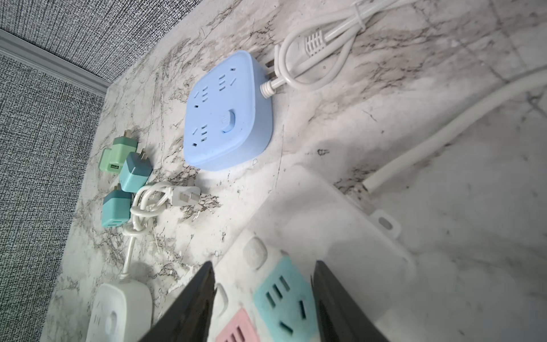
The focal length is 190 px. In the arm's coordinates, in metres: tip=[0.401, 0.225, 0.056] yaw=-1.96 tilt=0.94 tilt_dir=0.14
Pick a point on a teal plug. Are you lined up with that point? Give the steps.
Teal plug: at (135, 172)
Going straight down, the gripper lands at: (282, 270)
Gap right in the image ≈ -0.249 m
Gap up in the image ≈ 0.093 m
Image right, in the arm's axes = (cos(yaw), sin(yaw)) = (cos(-1.96), sin(-1.96)) = (-0.379, -0.925)
Image up, in the arm's axes = (-sin(yaw), cos(yaw)) = (0.925, -0.379)
Move = gap right × image right + gap up × image up = -0.249 × (-0.379, -0.925) + 0.093 × (0.925, -0.379) = (0.180, 0.195) m
Target = tip + move = (0.401, 0.225) + (0.180, 0.195) = (0.581, 0.420) m
Distance to move = √(0.180² + 0.195²) = 0.265 m
Lined up (within 0.02 m)? 0.265 ≥ 0.02, so no
